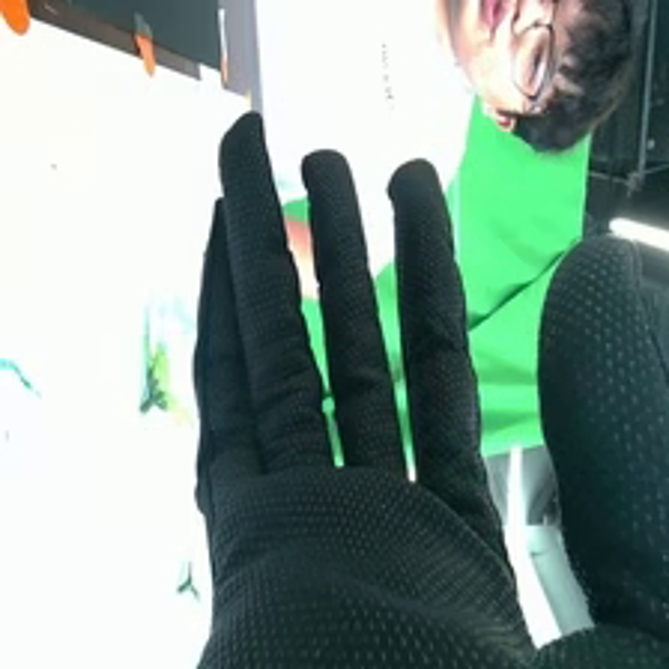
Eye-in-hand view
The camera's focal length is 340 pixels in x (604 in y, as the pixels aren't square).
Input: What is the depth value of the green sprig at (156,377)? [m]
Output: 0.18 meters
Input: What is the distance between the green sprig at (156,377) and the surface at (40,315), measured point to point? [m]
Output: 0.06 meters
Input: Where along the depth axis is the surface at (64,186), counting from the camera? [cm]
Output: 14 centimeters
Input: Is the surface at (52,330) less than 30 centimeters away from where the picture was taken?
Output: yes
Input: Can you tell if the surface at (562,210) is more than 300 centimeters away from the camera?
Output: no
